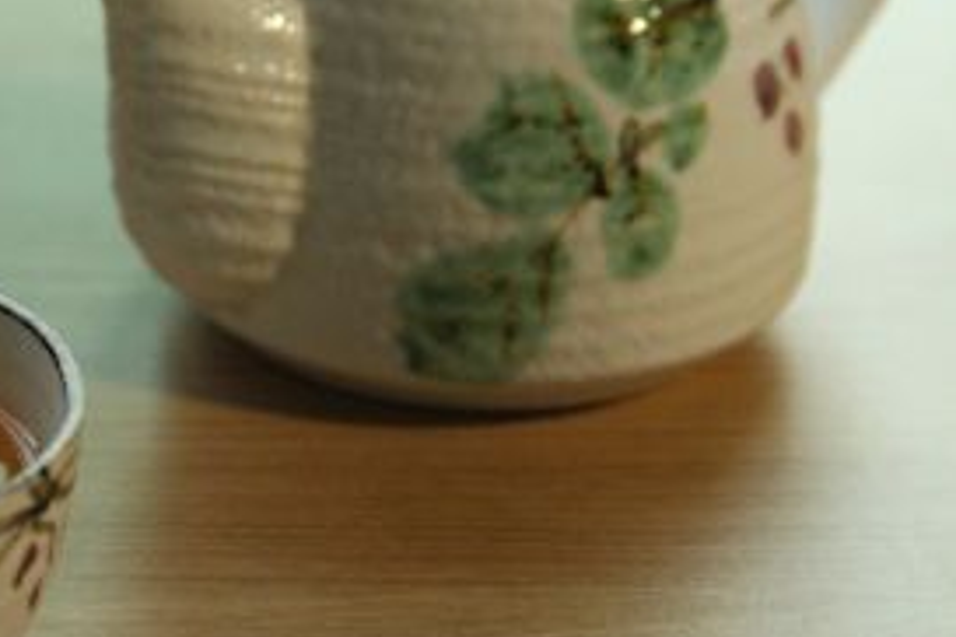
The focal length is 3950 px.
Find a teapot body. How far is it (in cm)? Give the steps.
Location: (534, 145)
Endpoints: (211, 313), (814, 96)
Span in pixels = √((814 − 211)² + (313 − 96)²) = 641 px
Real span ≈ 10.4 cm
Distance = focal length × real span / span in pixels = 3950 × 10.4 / 641 = 64.1 cm
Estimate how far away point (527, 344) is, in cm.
64.7
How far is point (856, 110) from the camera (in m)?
0.807
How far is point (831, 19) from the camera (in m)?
0.707
